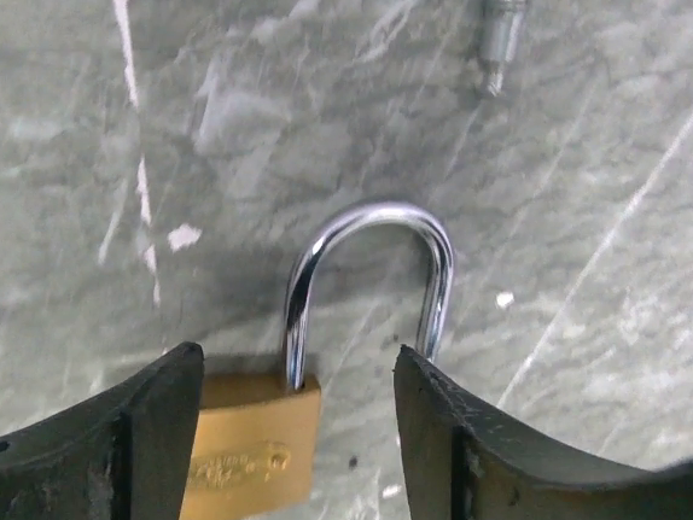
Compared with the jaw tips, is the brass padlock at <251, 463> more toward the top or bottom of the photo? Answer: The brass padlock at <251, 463> is nearer the bottom of the photo than the jaw tips.
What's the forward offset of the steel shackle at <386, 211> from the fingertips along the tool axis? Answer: Approx. 1.4 inches.
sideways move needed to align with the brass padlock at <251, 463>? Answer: For the brass padlock at <251, 463>: 0.6 inches to the left.
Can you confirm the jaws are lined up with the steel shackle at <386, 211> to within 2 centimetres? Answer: No.
